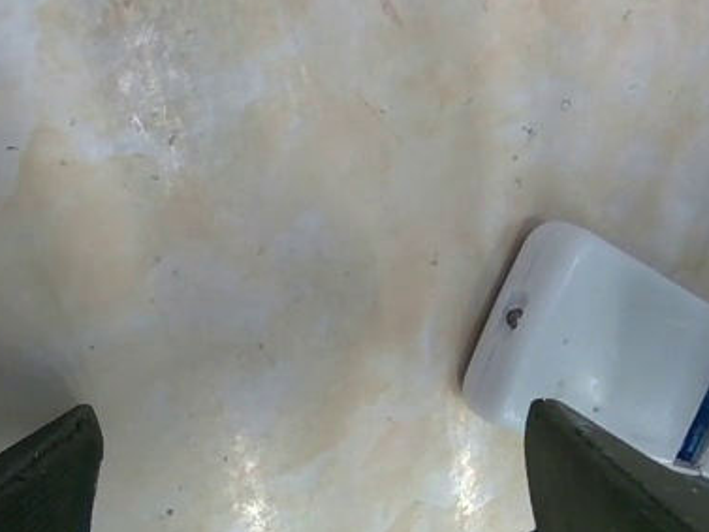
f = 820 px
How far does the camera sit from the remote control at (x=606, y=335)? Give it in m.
0.218 metres
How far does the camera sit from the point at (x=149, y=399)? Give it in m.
0.157 metres
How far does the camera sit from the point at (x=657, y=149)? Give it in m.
0.237 metres
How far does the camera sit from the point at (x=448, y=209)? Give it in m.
0.193 metres
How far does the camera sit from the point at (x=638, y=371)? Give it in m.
0.233 metres
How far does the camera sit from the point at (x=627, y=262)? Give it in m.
0.214 metres
